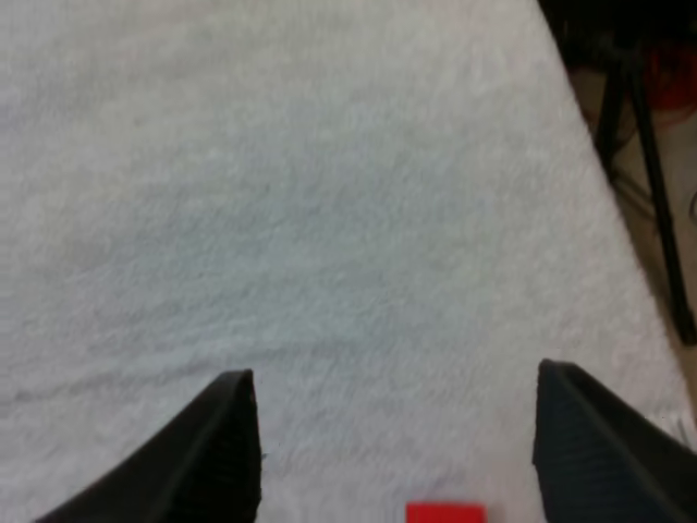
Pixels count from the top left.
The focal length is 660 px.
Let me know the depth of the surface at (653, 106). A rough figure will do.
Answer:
approx. 1247 mm
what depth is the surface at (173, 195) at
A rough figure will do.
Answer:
approx. 498 mm
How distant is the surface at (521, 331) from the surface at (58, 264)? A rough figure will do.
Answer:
approx. 332 mm
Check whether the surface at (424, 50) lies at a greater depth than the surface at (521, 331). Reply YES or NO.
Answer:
YES
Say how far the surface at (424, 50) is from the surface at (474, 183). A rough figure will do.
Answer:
approx. 128 mm
